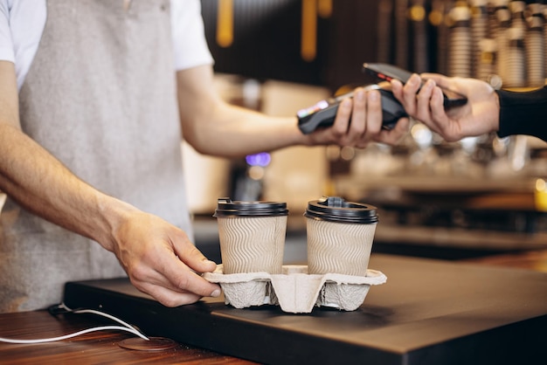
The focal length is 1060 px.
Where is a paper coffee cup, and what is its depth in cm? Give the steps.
Location: (339, 236)
Edge pixels: (337, 272), (341, 197)
Span in pixels = sqrt((341 - 337)^2 + (272 - 197)^2) = 75 px
Real span: about 8.9 cm
Distance from the camera = focal length * real span / span in pixels = 1060 * 8.9 / 75 = 125.8 cm
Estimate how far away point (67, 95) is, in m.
1.664
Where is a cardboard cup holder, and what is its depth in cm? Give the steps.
Location: (295, 288)
Edge pixels: (203, 276), (383, 283)
Span in pixels = sqrt((383 - 203)^2 + (283 - 276)^2) = 180 px
Real span: about 21.3 cm
Distance from the camera = focal length * real span / span in pixels = 1060 * 21.3 / 180 = 125.4 cm
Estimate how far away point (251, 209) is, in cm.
125.5
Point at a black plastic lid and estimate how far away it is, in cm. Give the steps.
Location: (249, 209)
Edge pixels: (217, 208), (287, 210)
Span in pixels = sqrt((287 - 217)^2 + (210 - 208)^2) = 70 px
Real span: about 8.4 cm
Distance from the camera = focal length * real span / span in pixels = 1060 * 8.4 / 70 = 127.2 cm
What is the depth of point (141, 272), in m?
1.278
